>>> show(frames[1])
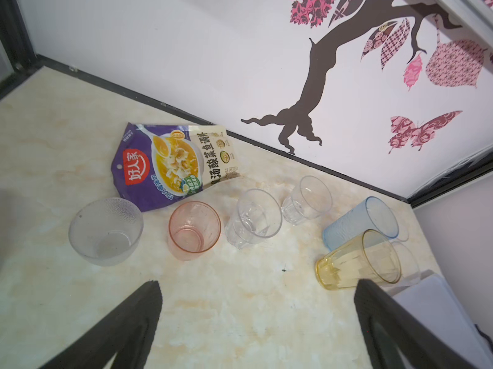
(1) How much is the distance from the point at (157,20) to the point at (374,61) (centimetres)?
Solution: The point at (157,20) and the point at (374,61) sit about 45.1 centimetres from each other.
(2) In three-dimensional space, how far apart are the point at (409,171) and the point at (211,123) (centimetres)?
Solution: In the real scene, the point at (409,171) and the point at (211,123) are separated by 68.3 centimetres, point to point.
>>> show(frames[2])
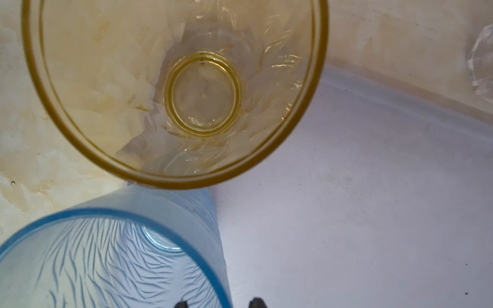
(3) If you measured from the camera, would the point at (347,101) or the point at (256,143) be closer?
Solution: Between the point at (347,101) and the point at (256,143), the one that comes first in depth is the point at (256,143).
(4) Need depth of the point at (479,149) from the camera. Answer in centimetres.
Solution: Relative to the camera, the point at (479,149) sits at a depth of 23.3 centimetres.
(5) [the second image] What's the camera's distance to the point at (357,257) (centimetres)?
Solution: The point at (357,257) is at a depth of 23.0 centimetres.
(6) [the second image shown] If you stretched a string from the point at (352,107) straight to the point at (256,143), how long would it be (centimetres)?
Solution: Straight-line distance, the point at (352,107) to the point at (256,143): 16.5 centimetres.
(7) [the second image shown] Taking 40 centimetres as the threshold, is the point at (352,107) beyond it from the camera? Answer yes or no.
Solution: no
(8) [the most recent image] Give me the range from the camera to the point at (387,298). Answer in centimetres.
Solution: The z-distance from the camera to the point at (387,298) is 23.5 centimetres.
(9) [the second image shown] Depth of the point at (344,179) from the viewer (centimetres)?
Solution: Measured from the camera, the point at (344,179) is 22.4 centimetres away.
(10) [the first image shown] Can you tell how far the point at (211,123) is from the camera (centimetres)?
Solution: The camera sees the point at (211,123) at a depth of 56.0 centimetres.
